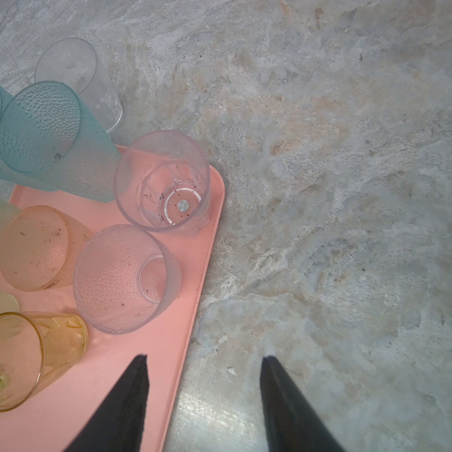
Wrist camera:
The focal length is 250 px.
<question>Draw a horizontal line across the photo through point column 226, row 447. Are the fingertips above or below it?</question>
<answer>above</answer>
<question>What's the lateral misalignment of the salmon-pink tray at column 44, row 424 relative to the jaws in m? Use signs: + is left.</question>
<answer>0.174</answer>
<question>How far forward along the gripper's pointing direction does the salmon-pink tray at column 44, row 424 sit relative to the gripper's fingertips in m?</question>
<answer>0.097</answer>
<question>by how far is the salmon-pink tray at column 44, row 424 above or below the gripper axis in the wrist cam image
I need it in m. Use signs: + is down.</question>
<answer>0.222</answer>
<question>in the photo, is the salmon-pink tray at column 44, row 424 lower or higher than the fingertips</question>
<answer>lower</answer>
